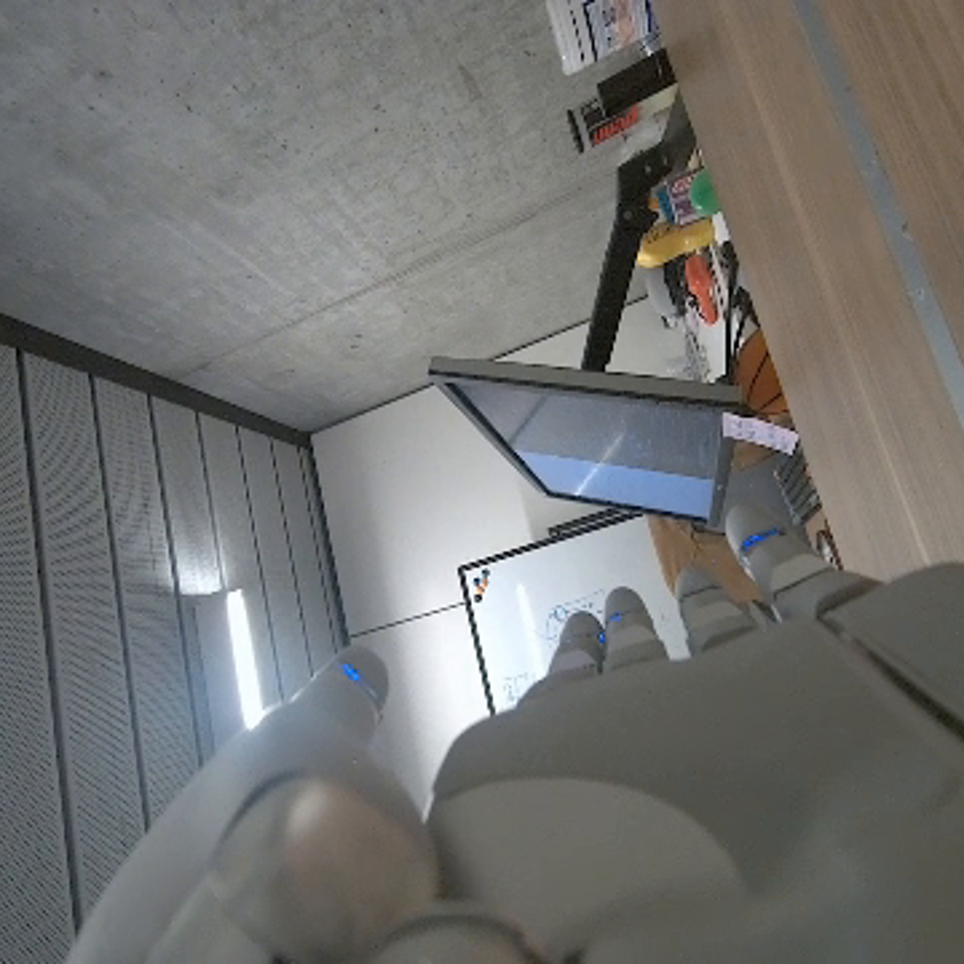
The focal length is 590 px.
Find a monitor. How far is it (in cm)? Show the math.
Location: (609, 437)
Opposite edges: (478, 427), (728, 455)
Apparent size = √((728 - 478)² + (455 - 427)²) = 252 px
Real size ≈ 34.8 cm
Depth = focal length · real size / apparent size = 590 · 34.8 / 252 = 81.5 cm
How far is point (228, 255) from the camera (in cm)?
152.2
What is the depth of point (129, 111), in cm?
110.2
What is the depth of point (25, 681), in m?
1.341
